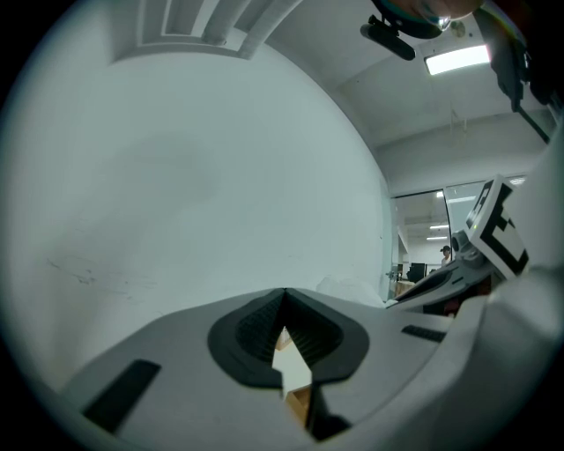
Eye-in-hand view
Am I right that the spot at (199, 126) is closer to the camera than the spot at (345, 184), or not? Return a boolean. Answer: true
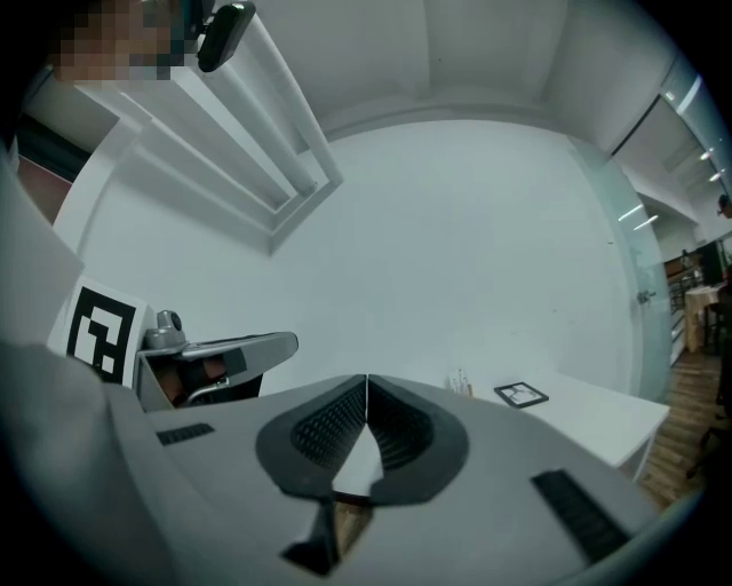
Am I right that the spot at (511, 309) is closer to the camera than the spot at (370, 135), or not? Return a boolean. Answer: true
